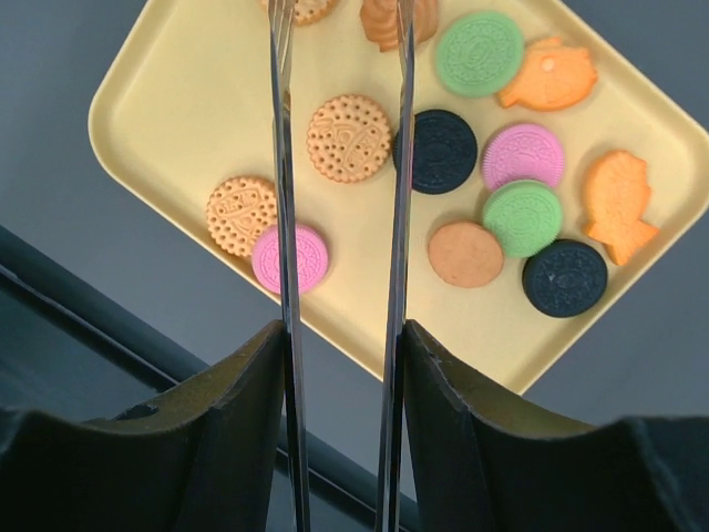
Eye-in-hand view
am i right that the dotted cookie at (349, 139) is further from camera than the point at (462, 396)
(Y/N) Y
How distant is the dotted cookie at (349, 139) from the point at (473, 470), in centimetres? Just about 20.5 centimetres.
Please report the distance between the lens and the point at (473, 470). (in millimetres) About 63 millimetres.
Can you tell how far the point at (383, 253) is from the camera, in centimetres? Estimated at 26.4 centimetres.
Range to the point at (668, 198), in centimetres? Around 24.3 centimetres.
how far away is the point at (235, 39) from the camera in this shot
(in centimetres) I'd say 24.1 centimetres.
